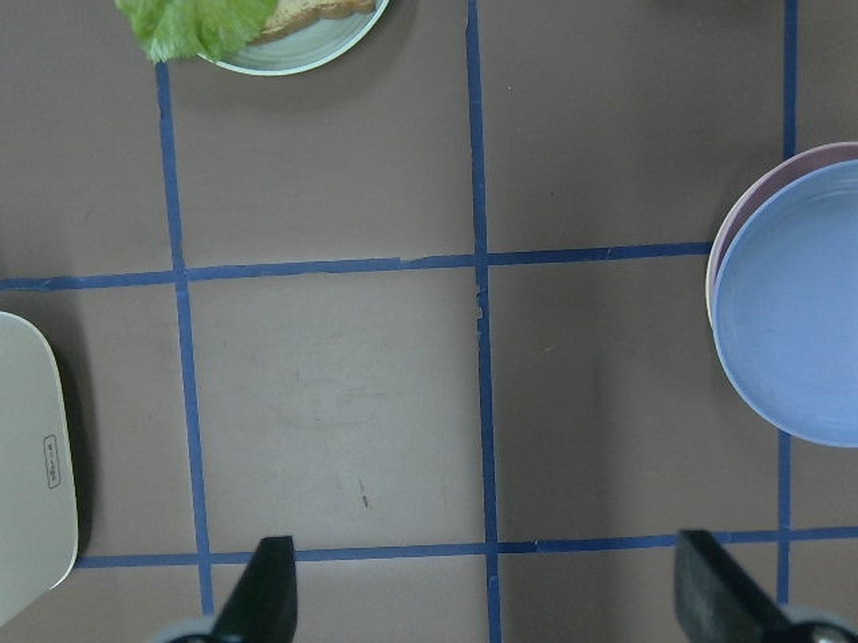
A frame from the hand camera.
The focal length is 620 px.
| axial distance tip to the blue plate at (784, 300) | 33 cm. |
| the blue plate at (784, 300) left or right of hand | Right. |
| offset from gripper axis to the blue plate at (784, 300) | Right: 26 cm, up: 4 cm. |
